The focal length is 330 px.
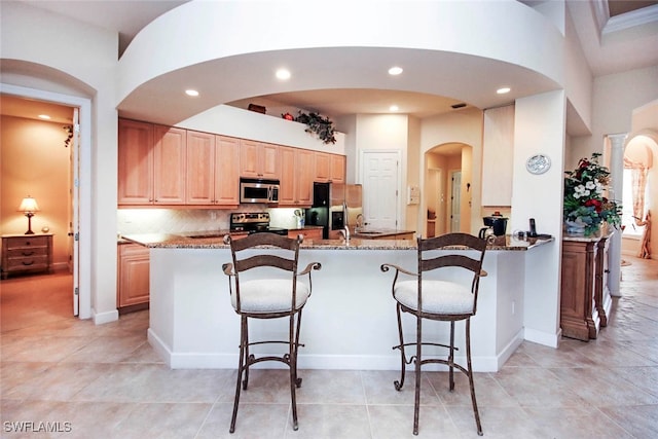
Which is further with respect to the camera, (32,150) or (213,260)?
(32,150)

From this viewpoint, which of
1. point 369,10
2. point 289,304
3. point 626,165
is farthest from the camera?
point 626,165

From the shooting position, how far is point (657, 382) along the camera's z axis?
2.50 m

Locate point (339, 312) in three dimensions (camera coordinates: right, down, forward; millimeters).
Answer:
(86, 738, 2645)

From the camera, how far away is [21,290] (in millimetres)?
4828

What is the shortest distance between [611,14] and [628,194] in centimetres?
666

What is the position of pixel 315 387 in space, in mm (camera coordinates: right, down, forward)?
(-99, 1199, 2373)

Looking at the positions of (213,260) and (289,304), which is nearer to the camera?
(289,304)

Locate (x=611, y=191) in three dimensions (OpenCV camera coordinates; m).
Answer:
(4.02, -0.40, 4.73)

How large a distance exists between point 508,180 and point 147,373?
12.5 feet

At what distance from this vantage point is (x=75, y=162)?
3770 mm

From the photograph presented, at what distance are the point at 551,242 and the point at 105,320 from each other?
4683 millimetres

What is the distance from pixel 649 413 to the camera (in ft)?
6.95

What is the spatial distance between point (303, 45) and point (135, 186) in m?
2.89

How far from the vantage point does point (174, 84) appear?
2953mm

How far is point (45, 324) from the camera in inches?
140

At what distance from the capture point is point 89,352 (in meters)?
2.91

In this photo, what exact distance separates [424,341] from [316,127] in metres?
4.18

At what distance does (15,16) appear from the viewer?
306 centimetres

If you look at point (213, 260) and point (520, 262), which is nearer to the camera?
point (213, 260)

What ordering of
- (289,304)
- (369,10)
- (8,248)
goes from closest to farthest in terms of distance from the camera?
(289,304) < (369,10) < (8,248)

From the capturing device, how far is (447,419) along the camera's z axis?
204 centimetres

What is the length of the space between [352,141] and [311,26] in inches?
159
